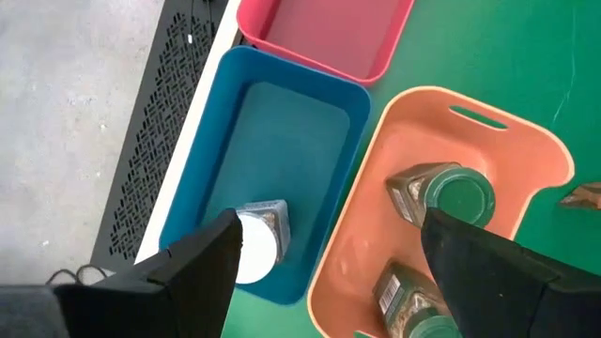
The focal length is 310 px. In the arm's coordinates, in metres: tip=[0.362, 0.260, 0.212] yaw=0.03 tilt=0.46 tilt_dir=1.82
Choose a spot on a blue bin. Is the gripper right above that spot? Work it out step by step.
Blue bin: at (282, 122)
Spot straight below the gripper: (335, 212)
Gap right in the picture ≈ -0.051 m
Gap up in the picture ≈ 0.088 m
Picture right, in the arm's axes = (cos(yaw), sin(yaw)) = (cos(0.03), sin(0.03)) = (1.000, 0.030)
Picture up, in the arm's axes = (-sin(yaw), cos(yaw)) = (-0.030, 1.000)
Move = gap right × picture right + gap up × picture up = -0.051 × (1.000, 0.030) + 0.088 × (-0.030, 1.000) = (-0.054, 0.086) m
Goal = tip + move = (0.362, 0.260) + (-0.054, 0.086) = (0.308, 0.346) m
Distance to move = √((-0.054)² + 0.086²) = 0.102 m
Lined up (within 0.02 m)? 0.102 ≥ 0.02, so no
